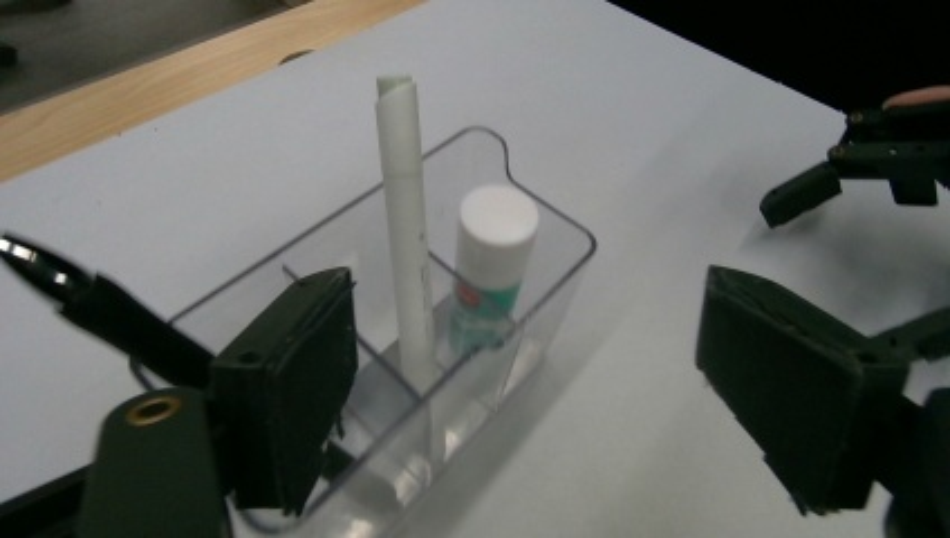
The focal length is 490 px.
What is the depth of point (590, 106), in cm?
35.7
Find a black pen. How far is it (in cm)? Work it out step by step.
Position in the image: (104, 310)
Edge pixels: (91, 332), (118, 288)
Size in the image = √((118 - 91)² + (332 - 288)²) = 52 px
True size ≈ 1.0 cm
Depth = focal length × true size / size in the image = 490 × 1.0 / 52 = 9.4 cm
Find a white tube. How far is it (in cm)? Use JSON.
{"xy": [397, 106], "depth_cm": 13.7}
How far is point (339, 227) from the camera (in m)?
0.153
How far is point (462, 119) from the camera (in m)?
0.336
